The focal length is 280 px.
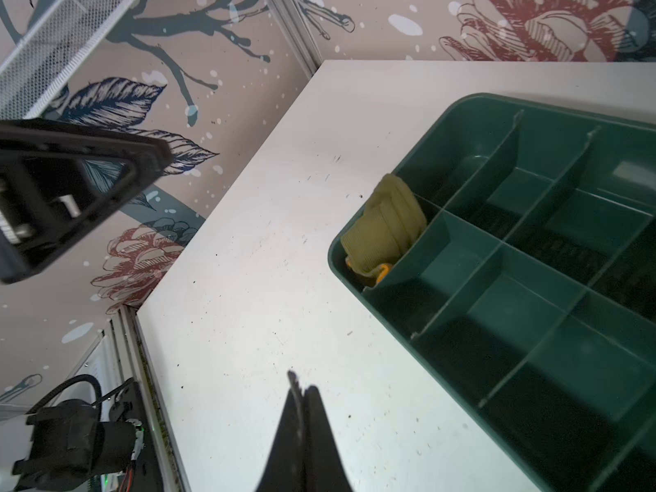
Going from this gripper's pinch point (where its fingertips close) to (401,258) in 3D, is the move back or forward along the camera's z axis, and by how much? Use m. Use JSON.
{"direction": "forward", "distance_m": 0.192}

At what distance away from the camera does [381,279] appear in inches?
11.19

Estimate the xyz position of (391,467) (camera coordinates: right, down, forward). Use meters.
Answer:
(0.059, 0.200, 0.275)

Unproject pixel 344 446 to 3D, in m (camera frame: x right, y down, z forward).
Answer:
(0.016, 0.200, 0.300)

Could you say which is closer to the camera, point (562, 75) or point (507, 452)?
point (507, 452)

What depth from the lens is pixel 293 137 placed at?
1.910ft

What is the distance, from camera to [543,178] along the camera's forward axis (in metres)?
0.320

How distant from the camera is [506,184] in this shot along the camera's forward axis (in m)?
0.335

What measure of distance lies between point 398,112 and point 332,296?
30.8cm

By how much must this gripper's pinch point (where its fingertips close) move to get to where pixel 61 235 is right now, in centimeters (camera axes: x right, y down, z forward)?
(-12.3, -5.4, 3.0)

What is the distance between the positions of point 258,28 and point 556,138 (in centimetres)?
59.6

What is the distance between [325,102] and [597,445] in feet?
1.927

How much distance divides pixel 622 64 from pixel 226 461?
2.126ft

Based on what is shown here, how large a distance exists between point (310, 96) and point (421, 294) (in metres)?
0.493

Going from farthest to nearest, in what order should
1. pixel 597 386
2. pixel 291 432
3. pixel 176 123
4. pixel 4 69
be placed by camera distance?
pixel 176 123
pixel 4 69
pixel 597 386
pixel 291 432

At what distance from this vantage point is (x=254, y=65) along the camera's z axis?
0.615 meters

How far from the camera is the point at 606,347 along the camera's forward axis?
0.803ft

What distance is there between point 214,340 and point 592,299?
45.7cm

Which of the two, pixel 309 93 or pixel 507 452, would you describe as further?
pixel 309 93

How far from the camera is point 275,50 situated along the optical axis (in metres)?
0.633

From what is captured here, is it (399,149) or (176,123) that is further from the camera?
(176,123)

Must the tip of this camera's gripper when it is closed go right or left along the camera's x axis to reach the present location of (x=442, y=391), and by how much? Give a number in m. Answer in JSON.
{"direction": "right", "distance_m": 0.120}

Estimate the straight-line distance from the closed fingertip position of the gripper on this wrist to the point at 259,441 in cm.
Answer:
31.5

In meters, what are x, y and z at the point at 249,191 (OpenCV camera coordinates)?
(-0.169, -0.110, 0.575)

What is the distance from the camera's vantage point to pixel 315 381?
34.3 cm

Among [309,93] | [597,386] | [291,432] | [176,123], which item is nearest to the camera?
[291,432]

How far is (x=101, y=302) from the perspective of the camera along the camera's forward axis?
596mm
